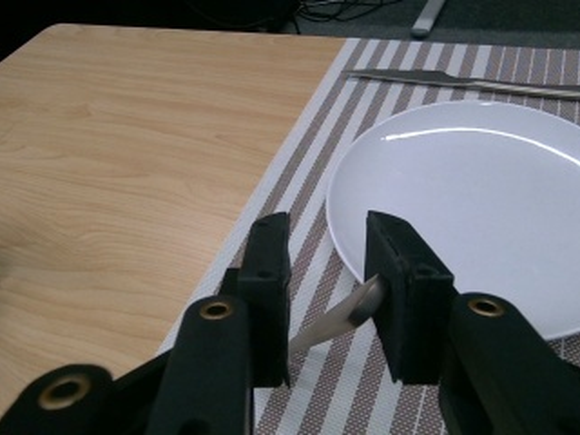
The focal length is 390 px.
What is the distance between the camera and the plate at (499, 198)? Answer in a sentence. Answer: In this image, the depth of the plate at (499, 198) is roughly 0.278 m.
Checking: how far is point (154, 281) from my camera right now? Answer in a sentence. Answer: From the lens, point (154, 281) is about 0.290 m away.
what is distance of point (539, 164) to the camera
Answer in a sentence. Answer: From where the picture was taken, point (539, 164) is about 0.288 m away.
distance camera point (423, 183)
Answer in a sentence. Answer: Seen from the camera, point (423, 183) lies at a depth of 0.297 m.
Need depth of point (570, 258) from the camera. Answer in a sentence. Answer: The z-distance from the camera to point (570, 258) is 0.243 m.
